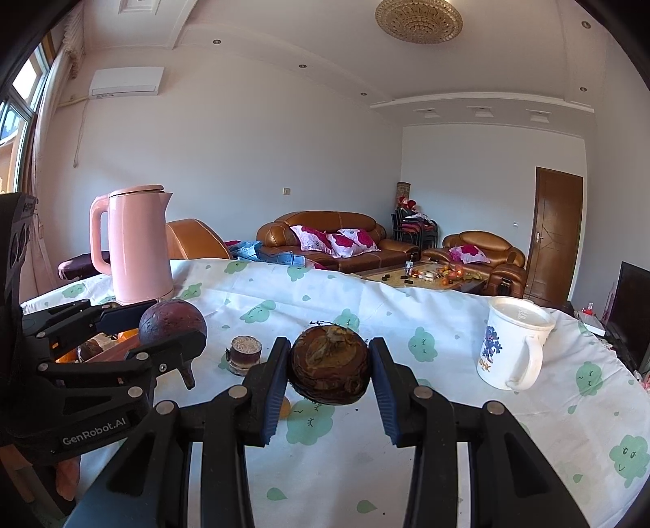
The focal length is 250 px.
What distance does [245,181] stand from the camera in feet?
8.347

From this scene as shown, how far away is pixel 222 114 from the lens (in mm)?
2099

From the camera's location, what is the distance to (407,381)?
83 millimetres

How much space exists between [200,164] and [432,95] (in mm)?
3351

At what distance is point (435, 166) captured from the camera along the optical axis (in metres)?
3.864

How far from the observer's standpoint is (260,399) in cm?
7.4

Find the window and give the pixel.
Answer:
(24, 105)

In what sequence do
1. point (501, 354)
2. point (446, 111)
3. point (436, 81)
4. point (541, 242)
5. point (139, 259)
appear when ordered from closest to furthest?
point (501, 354), point (139, 259), point (436, 81), point (541, 242), point (446, 111)

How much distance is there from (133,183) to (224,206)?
1057 millimetres

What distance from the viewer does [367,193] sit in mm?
3891

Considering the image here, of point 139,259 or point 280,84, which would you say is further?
point 280,84

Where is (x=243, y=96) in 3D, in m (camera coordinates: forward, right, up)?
(2.164, -0.968, 2.104)

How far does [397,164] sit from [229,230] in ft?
11.116

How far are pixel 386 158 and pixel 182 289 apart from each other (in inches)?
173.99

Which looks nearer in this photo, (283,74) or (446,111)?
(283,74)

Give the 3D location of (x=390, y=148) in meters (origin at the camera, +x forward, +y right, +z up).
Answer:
(4.043, 1.144, 2.428)

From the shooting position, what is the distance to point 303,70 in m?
2.414

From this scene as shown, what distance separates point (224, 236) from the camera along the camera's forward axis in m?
2.545
